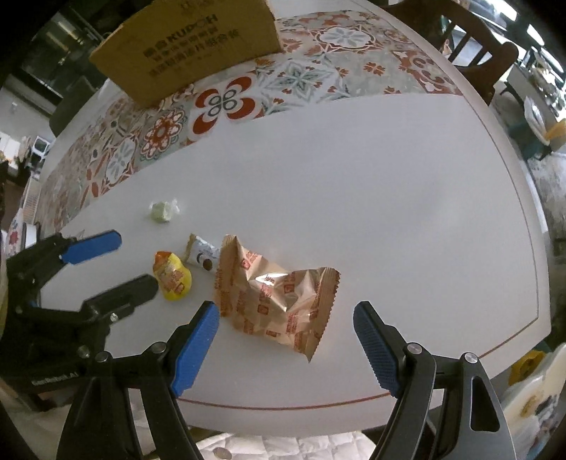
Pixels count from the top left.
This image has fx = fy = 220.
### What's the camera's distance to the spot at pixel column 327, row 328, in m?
It's 0.143 m away.

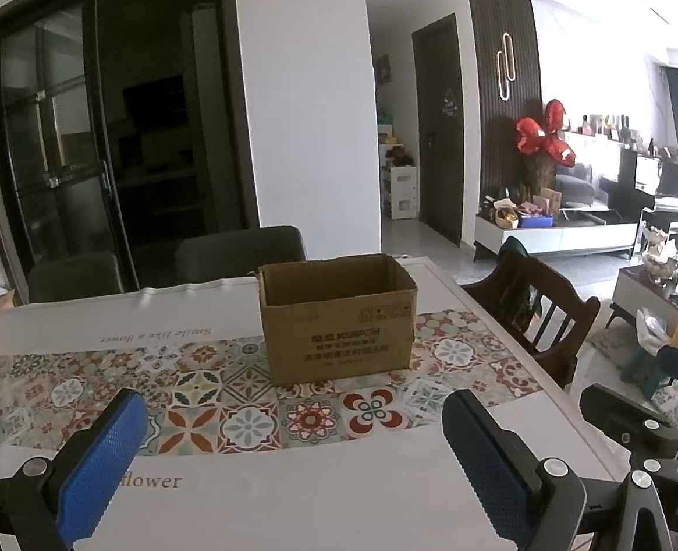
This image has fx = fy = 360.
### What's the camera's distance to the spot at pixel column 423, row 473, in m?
It's 0.384 m away.

